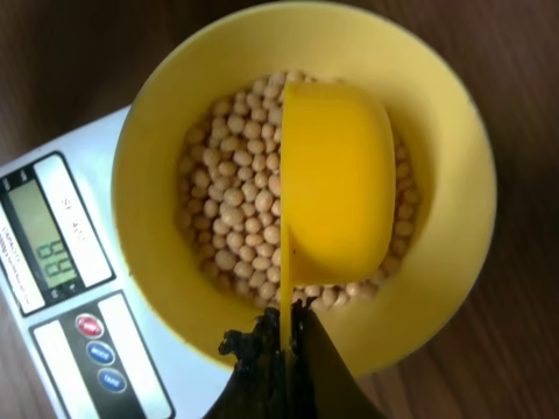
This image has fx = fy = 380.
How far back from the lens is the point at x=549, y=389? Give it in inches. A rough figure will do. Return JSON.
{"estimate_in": 8}

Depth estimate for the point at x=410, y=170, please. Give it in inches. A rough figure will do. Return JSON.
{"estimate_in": 6}

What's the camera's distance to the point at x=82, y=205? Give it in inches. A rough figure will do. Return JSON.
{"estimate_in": 7}

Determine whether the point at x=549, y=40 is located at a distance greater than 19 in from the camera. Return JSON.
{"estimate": false}

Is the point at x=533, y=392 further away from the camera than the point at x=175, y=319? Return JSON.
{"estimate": true}

